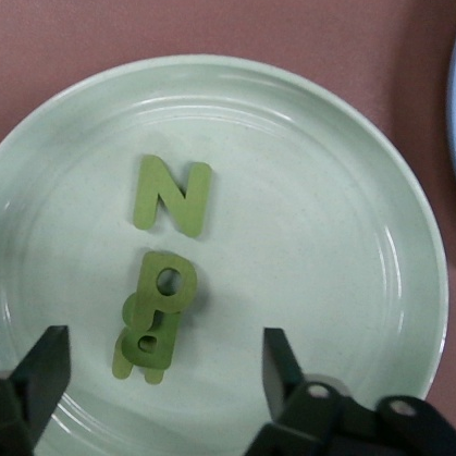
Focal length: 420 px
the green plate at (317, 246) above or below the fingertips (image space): Above.
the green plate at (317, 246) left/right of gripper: Right.
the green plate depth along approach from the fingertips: 0.023 metres.
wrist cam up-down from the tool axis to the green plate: 0.040 metres up.
